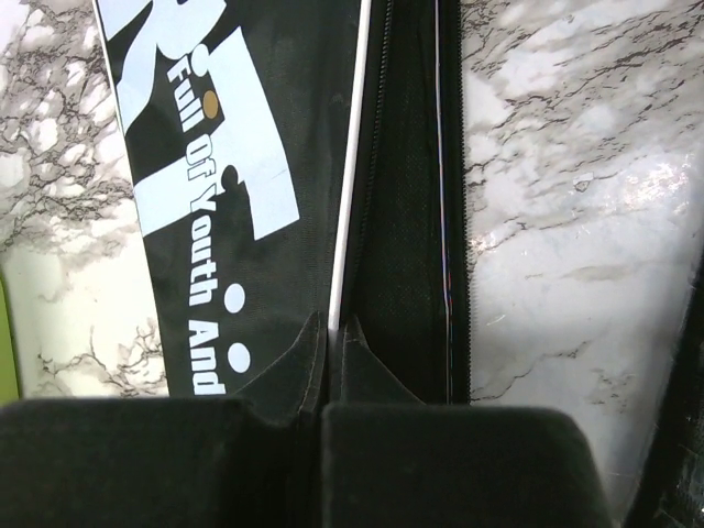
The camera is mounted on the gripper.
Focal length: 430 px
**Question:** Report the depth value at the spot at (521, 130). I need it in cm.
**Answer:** 16.2 centimeters.

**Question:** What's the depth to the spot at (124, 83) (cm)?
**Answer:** 22.8 centimeters.

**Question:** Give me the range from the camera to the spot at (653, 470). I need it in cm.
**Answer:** 14.4 centimeters.

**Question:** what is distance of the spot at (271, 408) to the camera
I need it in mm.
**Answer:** 72 millimeters.

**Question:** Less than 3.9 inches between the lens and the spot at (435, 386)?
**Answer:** Nope.

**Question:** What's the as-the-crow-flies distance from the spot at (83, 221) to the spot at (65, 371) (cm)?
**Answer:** 9.5 centimeters.

